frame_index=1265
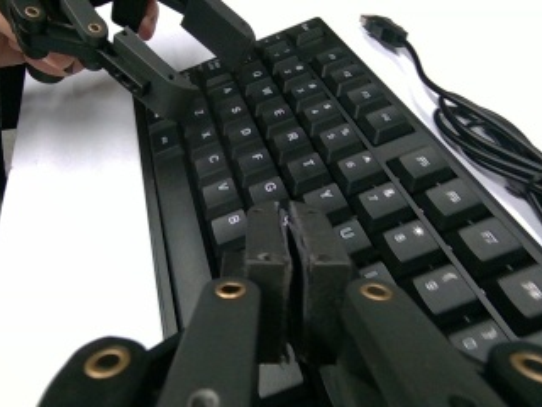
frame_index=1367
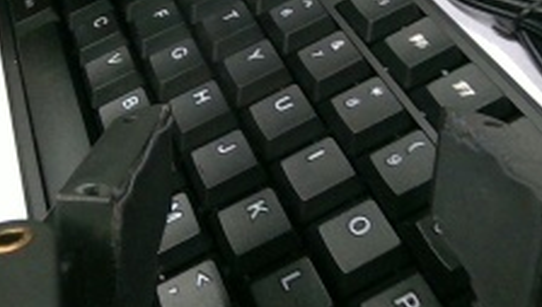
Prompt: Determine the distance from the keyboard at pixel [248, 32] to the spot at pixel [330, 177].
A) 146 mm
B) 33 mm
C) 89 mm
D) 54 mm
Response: D

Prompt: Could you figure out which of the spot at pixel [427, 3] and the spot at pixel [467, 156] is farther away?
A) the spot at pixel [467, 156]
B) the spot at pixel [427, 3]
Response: B

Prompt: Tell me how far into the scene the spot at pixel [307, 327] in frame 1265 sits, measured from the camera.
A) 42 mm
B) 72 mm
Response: B

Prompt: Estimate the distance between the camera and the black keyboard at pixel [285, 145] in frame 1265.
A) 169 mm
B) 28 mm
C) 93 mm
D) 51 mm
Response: A

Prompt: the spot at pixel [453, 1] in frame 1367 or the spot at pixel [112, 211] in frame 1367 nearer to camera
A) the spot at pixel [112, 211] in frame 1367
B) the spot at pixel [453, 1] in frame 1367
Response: A

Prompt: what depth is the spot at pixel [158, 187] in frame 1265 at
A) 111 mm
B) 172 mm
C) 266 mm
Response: B

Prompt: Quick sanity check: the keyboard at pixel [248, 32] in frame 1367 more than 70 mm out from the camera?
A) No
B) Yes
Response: B

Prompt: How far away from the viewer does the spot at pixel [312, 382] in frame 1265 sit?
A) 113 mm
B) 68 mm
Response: A

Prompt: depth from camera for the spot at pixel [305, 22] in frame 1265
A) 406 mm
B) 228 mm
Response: B

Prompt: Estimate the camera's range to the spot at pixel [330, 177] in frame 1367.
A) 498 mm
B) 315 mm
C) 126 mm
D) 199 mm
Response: C

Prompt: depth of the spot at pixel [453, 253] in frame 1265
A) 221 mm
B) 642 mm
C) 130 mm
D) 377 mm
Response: C

